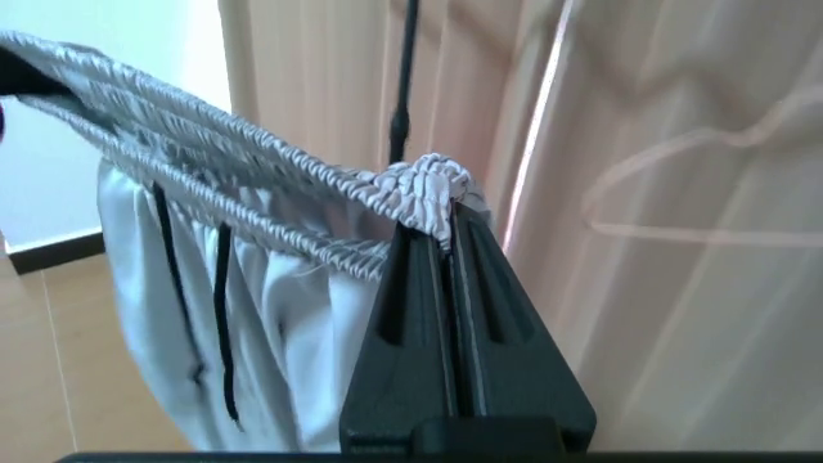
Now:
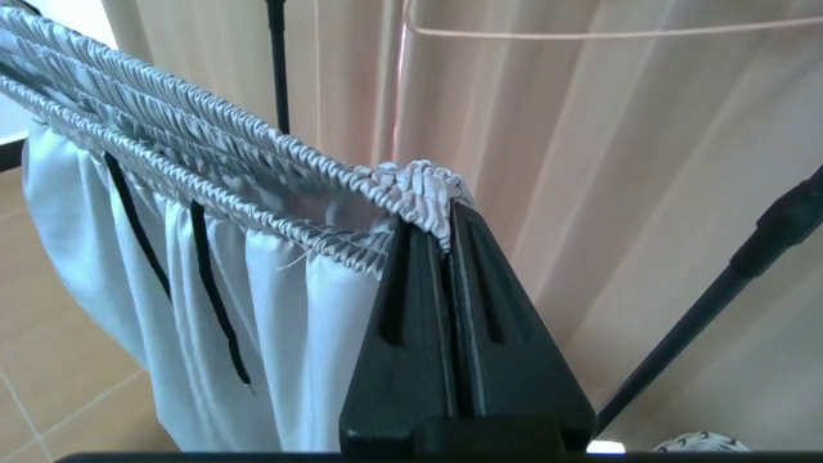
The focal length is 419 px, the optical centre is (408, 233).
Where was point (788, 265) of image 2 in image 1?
out of view
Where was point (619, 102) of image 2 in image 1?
[772, 263]
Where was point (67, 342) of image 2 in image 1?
[138, 423]
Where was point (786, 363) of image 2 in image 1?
out of view
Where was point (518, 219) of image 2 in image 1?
[631, 367]
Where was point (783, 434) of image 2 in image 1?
out of view
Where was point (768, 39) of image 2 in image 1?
out of view
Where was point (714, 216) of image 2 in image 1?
out of view
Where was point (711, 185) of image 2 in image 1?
out of view
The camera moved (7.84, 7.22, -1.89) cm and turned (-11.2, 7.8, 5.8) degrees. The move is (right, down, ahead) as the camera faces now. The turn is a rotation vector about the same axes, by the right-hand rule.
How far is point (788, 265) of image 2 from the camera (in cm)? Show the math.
Match in image 1: out of view, so can't triangulate
Estimated depth ≈ 57.1 cm
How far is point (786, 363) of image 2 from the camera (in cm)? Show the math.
Match in image 1: out of view, so can't triangulate
Estimated depth ≈ 65.6 cm
